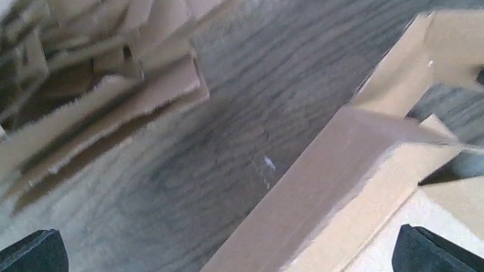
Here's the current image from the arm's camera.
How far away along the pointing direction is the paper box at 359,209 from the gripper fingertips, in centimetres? 14.0 cm
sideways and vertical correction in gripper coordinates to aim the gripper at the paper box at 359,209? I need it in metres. right 0.097 m / down 0.101 m
